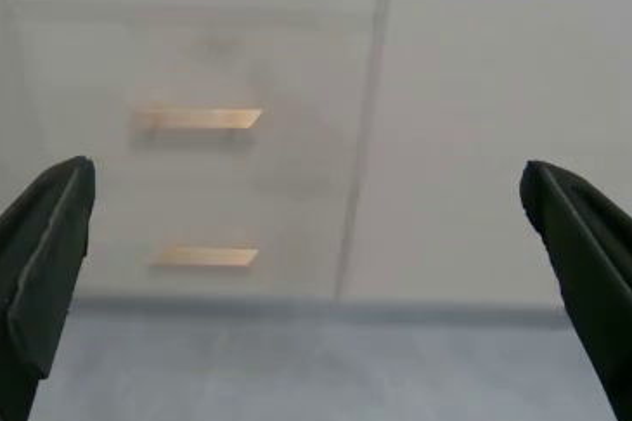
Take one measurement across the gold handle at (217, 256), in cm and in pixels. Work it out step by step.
Real size ≈ 14.8 cm
Edges: (156, 255), (253, 258)
Size in pixels = √((253 - 156)² + (258 - 255)²) = 97 px
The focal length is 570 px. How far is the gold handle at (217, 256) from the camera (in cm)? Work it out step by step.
Depth = focal length · real size / size in pixels = 570 · 14.8 / 97 = 87.0 cm
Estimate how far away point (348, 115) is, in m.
0.71
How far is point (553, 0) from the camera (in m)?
0.61
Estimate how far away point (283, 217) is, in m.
0.82
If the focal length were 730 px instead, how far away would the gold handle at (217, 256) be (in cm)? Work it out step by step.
Depth = focal length · real size / size in pixels = 730 · 14.8 / 97 = 111.4 cm
